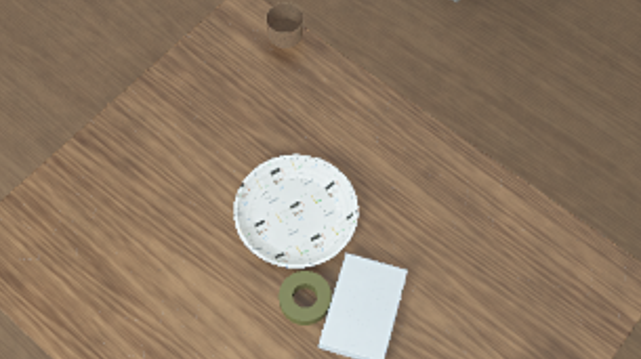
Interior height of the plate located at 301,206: 17 mm
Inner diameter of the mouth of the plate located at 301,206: 157 mm
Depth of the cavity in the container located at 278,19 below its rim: 34 mm
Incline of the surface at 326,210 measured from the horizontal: 2 degrees
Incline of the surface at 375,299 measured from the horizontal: 0 degrees
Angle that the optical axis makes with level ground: 63 degrees
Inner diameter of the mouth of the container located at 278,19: 54 mm
